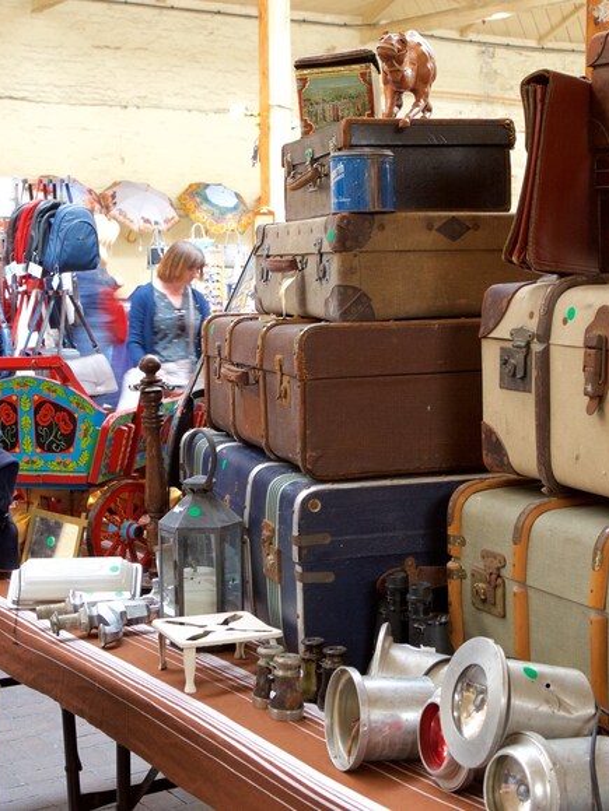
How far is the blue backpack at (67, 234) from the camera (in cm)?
641.0
